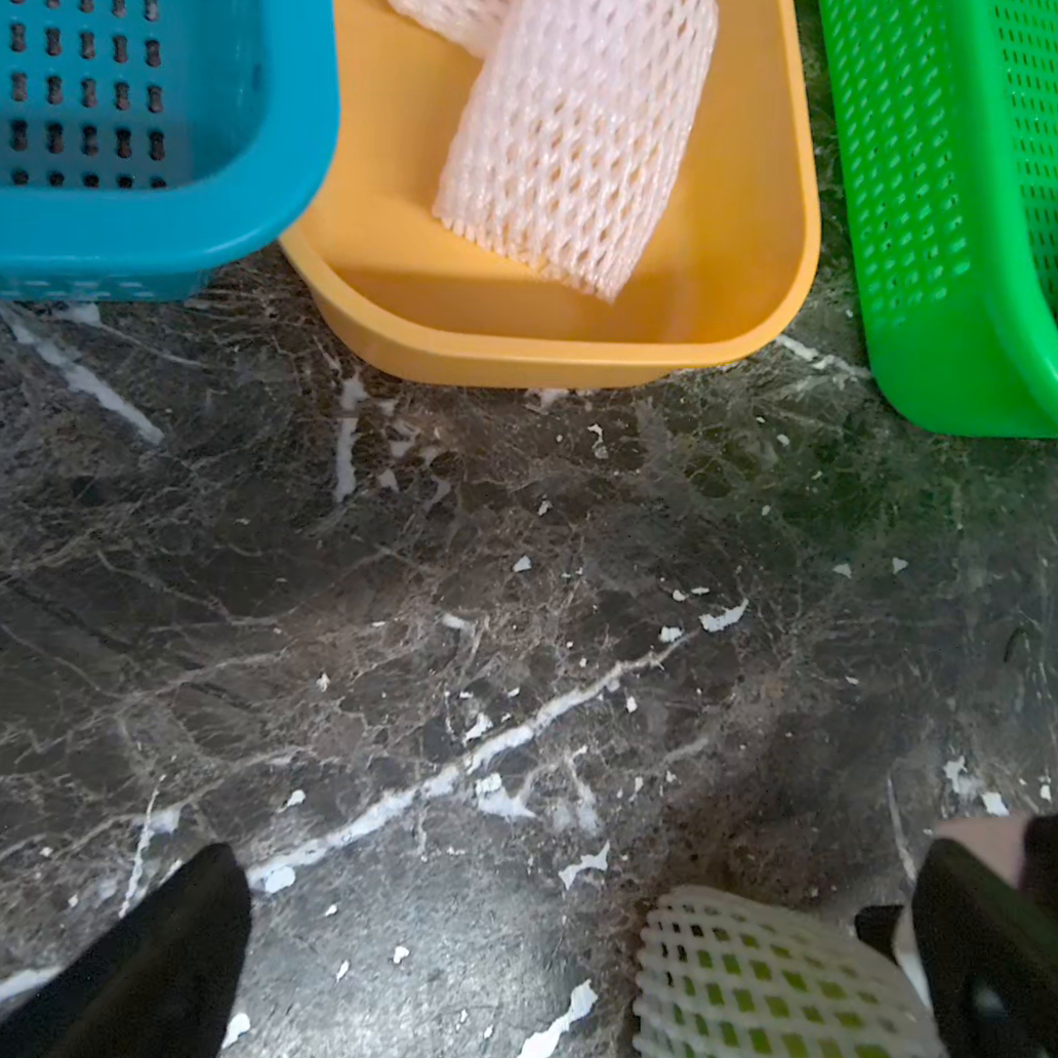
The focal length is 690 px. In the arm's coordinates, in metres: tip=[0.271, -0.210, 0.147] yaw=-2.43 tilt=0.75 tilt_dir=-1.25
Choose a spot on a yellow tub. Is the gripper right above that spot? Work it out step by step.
Yellow tub: at (677, 323)
Where the gripper would land: (431, 750)
Offset right in the image ≈ 0.083 m
Offset up in the image ≈ 0.141 m
Image right, in the arm's axes = (cos(yaw), sin(yaw)) = (cos(-2.43), sin(-2.43)) = (-0.757, -0.653)
Image up, in the arm's axes = (-sin(yaw), cos(yaw)) = (0.653, -0.757)
Move = offset right × image right + offset up × image up = 0.083 × (-0.757, -0.653) + 0.141 × (0.653, -0.757) = (0.029, -0.161) m
New position = tip + move = (0.271, -0.210) + (0.029, -0.161) = (0.300, -0.371) m
Distance to move = √(0.029² + (-0.161)²) = 0.164 m
Lined up (within 0.02 m)? 0.164 ≥ 0.02, so no
